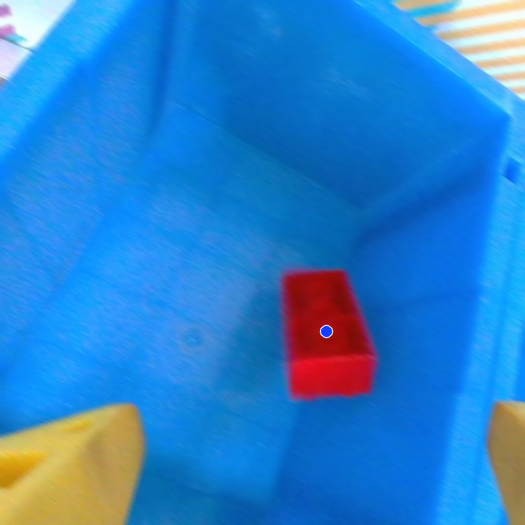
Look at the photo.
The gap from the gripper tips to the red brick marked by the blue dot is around 3 in.
